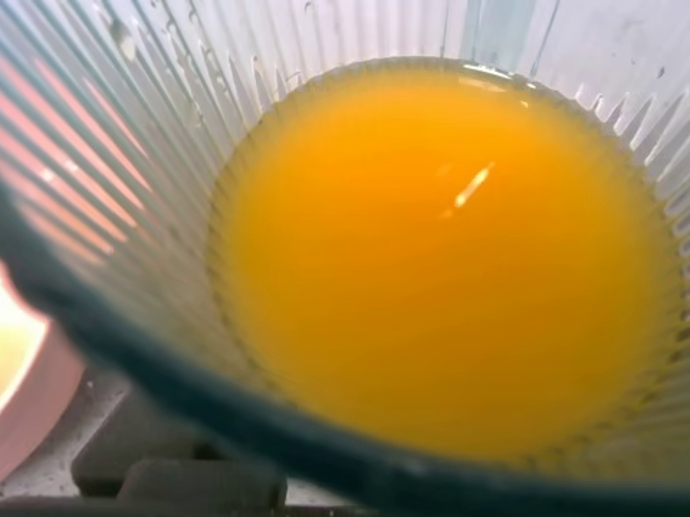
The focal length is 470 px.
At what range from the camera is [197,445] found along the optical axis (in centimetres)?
8.0

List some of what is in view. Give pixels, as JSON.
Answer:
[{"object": "cup", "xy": [59, 246]}, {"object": "liquid", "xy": [449, 259]}]

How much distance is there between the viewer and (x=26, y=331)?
23.9cm

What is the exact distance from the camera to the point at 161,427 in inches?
3.27

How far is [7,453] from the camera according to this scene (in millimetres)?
168

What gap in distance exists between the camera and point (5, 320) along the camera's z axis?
0.242 metres

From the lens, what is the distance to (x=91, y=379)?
0.744ft

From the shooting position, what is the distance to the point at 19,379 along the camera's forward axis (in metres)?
0.151

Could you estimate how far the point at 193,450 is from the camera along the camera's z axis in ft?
0.262
